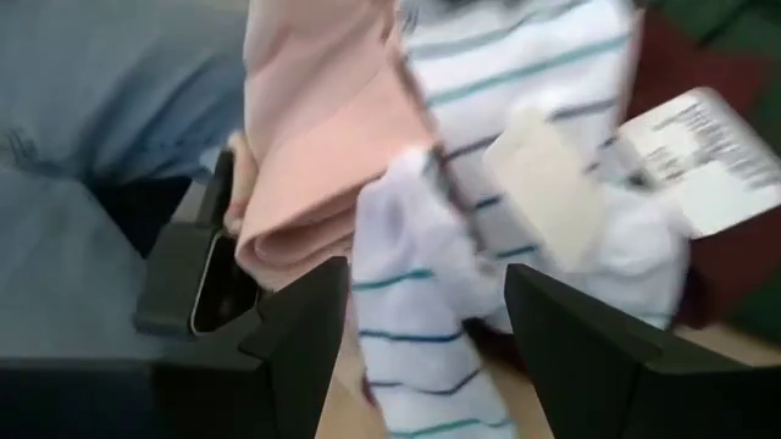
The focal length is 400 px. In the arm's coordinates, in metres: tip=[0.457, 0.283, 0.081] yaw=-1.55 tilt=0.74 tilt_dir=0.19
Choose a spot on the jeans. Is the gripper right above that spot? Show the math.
Jeans: at (79, 114)
Where the gripper would land: (431, 299)
Error right in the picture ~ -0.217 m
Error up in the picture ~ 0.130 m
Picture right, in the arm's axes = (cos(yaw), sin(yaw)) = (cos(-1.55), sin(-1.55)) = (0.021, -1.000)
Picture up, in the arm's axes = (-sin(yaw), cos(yaw)) = (1.000, 0.021)
Move = error right * picture right + error up * picture up = -0.217 * (0.021, -1.000) + 0.130 * (1.000, 0.021) = (0.125, 0.220) m
New position = tip + move = (0.457, 0.283) + (0.125, 0.220) = (0.582, 0.503) m
Length of the move = sqrt(0.125**2 + 0.220**2) = 0.253 m
Lined up (within 0.02 m)? 0.253 >= 0.02, so no
